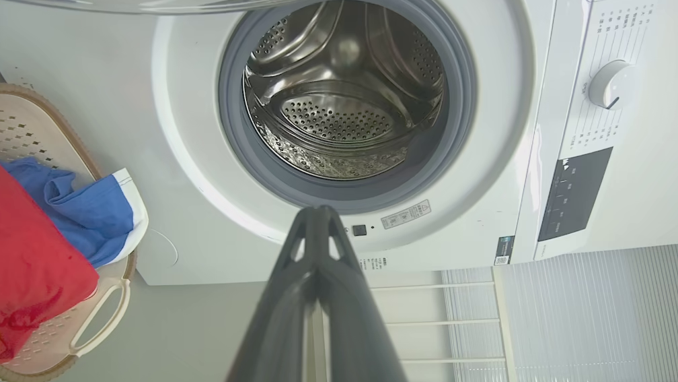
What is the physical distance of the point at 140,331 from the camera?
673 mm

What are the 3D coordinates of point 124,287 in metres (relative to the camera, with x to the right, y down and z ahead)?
(-0.307, 0.138, 0.459)

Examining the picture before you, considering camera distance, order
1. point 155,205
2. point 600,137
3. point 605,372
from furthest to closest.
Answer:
1. point 605,372
2. point 155,205
3. point 600,137

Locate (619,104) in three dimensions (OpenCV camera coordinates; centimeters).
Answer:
(36.0, -11.1, 42.3)

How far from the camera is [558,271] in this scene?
1.98 m

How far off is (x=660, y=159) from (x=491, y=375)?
1.87m

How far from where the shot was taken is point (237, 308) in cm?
109.4

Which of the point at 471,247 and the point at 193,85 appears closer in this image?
the point at 193,85

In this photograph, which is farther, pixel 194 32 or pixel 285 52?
pixel 285 52

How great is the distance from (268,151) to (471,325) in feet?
6.26

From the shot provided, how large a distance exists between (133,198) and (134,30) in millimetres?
231

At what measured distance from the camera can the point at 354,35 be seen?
0.74 m

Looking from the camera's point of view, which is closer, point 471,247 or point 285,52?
point 471,247

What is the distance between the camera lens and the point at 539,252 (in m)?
0.56

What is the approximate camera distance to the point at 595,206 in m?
0.53

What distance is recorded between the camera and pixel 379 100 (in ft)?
2.75

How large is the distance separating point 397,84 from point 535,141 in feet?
1.35

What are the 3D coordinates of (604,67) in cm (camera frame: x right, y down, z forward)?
(32.3, -15.0, 40.0)

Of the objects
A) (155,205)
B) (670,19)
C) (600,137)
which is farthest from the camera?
(155,205)

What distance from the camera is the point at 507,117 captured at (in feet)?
1.44

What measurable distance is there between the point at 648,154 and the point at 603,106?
15.2 cm

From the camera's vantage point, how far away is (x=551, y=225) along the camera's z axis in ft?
1.76

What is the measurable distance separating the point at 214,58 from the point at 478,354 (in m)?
2.14
